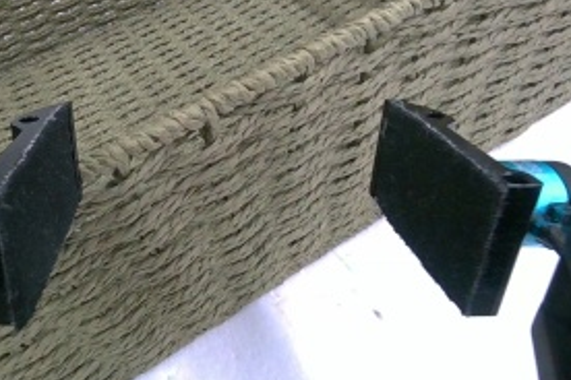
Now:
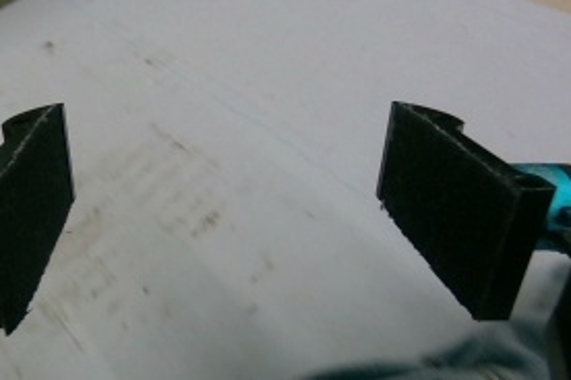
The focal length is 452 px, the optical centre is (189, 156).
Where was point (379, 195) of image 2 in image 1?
on the gripper
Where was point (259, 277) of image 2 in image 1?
out of view
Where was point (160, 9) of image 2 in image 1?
hidden
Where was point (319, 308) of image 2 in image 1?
out of view
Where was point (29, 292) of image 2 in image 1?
on the gripper
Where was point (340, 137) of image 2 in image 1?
out of view
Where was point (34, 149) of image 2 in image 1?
on the gripper
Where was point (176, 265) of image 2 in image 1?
out of view
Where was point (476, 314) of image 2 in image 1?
on the gripper
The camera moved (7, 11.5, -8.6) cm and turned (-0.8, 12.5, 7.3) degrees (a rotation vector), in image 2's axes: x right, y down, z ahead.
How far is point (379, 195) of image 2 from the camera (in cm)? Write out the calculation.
Same point in image 1: it moves with the camera, so can't triangulate
Depth ≈ 12.3 cm
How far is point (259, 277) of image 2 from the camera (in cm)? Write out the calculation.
Same point in image 1: out of view, so can't triangulate
Depth ≈ 18.9 cm
